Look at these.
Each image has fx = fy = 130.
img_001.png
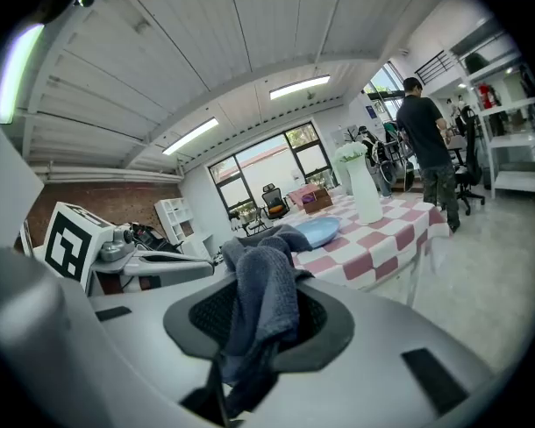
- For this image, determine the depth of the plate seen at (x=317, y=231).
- 0.56 metres.
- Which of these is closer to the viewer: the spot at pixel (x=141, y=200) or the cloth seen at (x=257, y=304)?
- The cloth seen at (x=257, y=304).
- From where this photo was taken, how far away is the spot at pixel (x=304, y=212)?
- 1.00 metres.
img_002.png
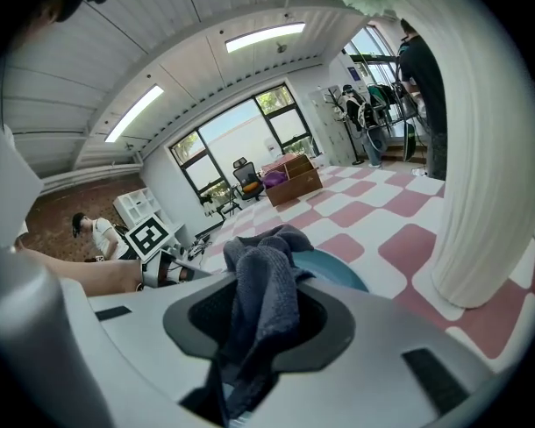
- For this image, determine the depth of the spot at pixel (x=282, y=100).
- 2.69 metres.
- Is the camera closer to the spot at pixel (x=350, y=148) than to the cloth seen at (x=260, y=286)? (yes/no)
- No.
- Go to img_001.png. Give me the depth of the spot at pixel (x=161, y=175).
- 2.67 metres.
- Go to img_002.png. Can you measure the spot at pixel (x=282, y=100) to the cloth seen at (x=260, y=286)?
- 3.92 metres.
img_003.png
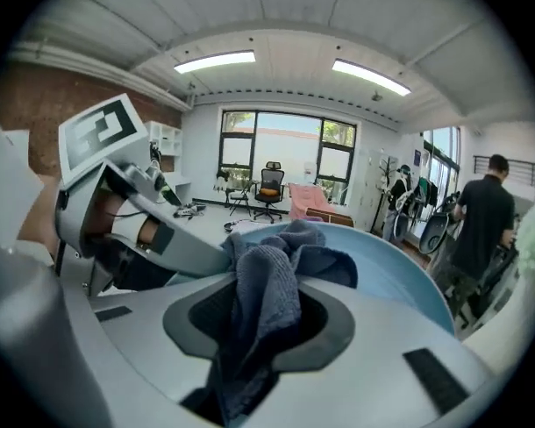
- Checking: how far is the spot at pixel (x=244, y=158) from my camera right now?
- 3.18 metres.
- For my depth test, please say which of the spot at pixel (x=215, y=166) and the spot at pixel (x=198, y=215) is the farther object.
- The spot at pixel (x=215, y=166).
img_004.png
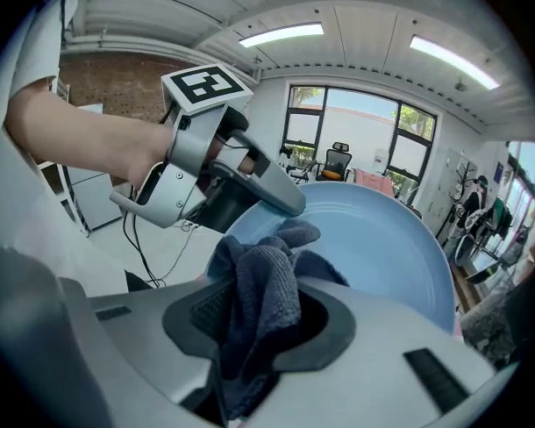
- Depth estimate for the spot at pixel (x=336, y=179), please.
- 2.35 metres.
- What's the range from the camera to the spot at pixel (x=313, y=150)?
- 2.92 metres.
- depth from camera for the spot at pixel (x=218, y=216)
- 0.14 metres.
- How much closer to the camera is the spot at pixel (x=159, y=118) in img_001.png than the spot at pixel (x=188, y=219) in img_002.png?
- 1.74 metres.
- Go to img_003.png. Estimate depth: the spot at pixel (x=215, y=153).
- 2.97 metres.
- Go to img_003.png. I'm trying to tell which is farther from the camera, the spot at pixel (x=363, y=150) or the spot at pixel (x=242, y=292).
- The spot at pixel (x=363, y=150).
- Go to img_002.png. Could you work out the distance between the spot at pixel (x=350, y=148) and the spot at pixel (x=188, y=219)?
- 4.36 metres.
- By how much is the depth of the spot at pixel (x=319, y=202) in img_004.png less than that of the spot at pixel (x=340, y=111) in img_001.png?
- 2.88 metres.
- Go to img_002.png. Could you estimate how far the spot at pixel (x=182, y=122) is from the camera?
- 2.39 metres.
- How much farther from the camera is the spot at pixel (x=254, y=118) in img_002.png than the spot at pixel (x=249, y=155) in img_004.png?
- 2.69 metres.
